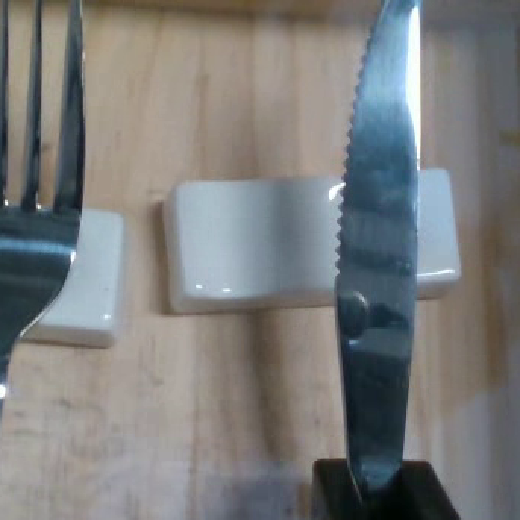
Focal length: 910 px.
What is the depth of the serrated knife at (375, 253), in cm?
17.3
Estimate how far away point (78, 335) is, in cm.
22.7
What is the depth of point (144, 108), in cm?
24.9
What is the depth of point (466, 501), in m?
0.240
